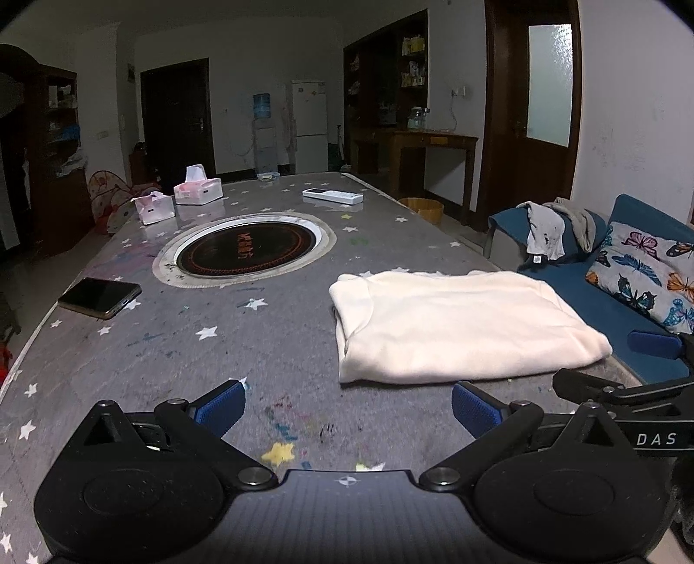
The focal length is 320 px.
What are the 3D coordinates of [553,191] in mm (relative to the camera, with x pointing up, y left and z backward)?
(807, -1453, -1862)

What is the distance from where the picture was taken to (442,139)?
209.9cm

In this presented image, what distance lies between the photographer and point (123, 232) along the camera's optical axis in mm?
631

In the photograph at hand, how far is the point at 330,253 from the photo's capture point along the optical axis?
1.539 ft

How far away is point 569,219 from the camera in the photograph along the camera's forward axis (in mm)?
1082

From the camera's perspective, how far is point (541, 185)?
6.410 ft

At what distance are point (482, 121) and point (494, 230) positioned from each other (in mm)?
1464

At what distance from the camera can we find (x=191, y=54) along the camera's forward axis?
124.46 inches

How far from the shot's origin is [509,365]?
0.245 m

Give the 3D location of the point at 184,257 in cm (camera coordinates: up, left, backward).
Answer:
(7.8, 27.3, -48.1)

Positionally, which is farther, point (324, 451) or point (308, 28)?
point (308, 28)

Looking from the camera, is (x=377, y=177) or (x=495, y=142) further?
(x=377, y=177)

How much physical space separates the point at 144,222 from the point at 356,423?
2.338 ft

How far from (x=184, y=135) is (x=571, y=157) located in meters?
4.699

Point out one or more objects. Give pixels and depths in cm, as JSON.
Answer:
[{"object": "phone", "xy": [100, 297], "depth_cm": 35.6}, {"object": "round black hotplate", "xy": [244, 251], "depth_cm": 49.7}, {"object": "cream garment", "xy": [456, 321], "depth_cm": 28.1}, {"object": "remote", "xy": [331, 196], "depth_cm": 70.8}, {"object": "blue sofa", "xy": [607, 299], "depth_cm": 94.1}, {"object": "grey star-patterned table", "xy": [216, 339], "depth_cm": 30.1}]

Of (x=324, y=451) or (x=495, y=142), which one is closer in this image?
(x=324, y=451)

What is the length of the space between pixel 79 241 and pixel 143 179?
3.980 feet

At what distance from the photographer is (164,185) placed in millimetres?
3969
